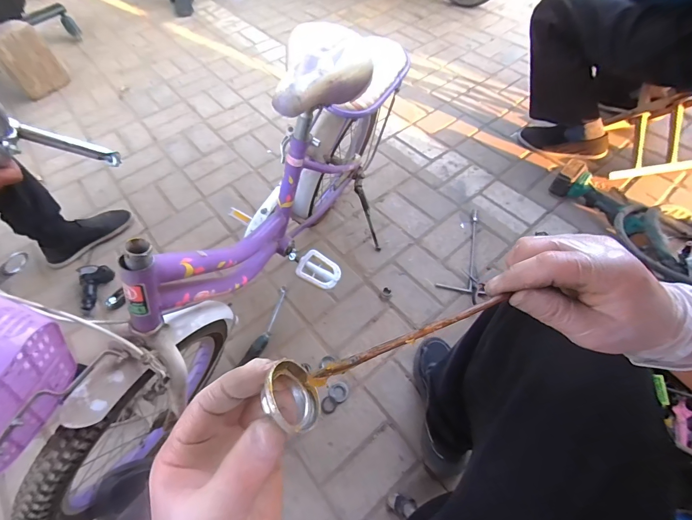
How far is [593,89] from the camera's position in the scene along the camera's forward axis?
39.90 inches

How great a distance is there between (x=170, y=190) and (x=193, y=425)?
1.131 meters

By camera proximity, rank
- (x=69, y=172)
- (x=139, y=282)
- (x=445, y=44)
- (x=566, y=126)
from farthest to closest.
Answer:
(x=445, y=44) → (x=69, y=172) → (x=566, y=126) → (x=139, y=282)

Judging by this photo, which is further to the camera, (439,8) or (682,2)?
(439,8)

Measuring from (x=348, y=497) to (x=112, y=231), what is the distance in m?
0.975

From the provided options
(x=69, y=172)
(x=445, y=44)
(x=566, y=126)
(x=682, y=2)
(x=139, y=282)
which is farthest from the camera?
(x=445, y=44)

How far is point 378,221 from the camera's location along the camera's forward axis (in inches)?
40.42

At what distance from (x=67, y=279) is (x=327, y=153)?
850mm

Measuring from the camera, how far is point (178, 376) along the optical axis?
479mm

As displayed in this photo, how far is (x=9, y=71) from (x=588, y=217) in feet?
7.024

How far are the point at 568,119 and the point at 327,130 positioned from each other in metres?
0.865

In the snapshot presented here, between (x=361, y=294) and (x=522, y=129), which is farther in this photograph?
(x=522, y=129)

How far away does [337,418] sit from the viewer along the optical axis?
0.743 m

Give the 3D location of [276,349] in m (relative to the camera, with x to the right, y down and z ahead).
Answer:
(-0.171, 0.221, 0.838)

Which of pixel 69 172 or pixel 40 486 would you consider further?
pixel 69 172

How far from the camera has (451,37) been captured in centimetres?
154.3

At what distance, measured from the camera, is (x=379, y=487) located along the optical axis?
0.678m

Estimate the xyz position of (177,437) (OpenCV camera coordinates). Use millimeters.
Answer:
(-91, 96, 183)

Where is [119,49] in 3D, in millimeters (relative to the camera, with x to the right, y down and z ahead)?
(-1113, -1034, 1662)

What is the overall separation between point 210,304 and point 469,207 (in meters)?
0.797

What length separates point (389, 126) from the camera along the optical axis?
126.1 cm

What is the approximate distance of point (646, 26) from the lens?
81.6cm

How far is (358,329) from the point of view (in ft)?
2.800
